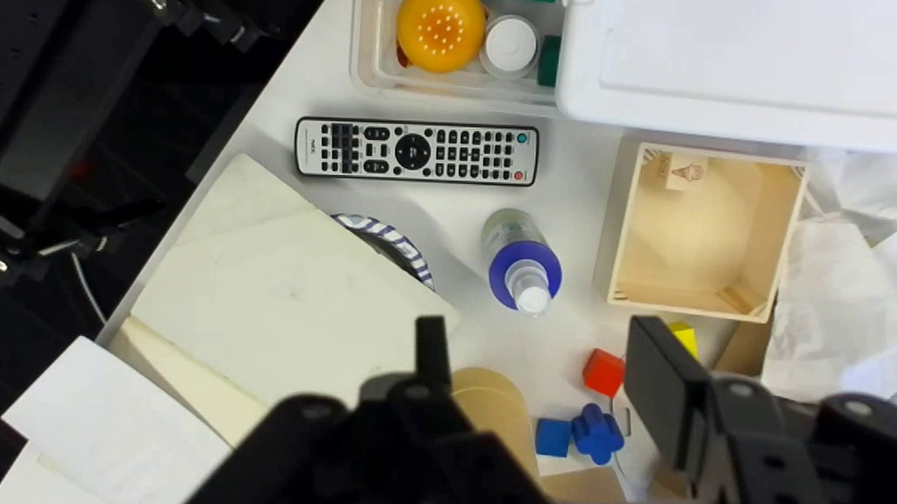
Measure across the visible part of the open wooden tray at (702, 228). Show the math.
Real size: about 14.1 cm
Edges: (696, 313), (717, 151)
Size in the image = sqrt((717 - 696)^2 + (313 - 151)^2) = 163 px
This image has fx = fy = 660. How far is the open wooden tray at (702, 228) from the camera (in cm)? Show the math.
Distance = focal length * real size / size in the image = 660 * 14.1 / 163 = 57.1 cm
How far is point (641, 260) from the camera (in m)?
0.59
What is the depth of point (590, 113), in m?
0.45
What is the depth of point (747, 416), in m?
0.12
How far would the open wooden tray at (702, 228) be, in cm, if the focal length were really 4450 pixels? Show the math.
Distance = focal length * real size / size in the image = 4450 * 14.1 / 163 = 384.9 cm
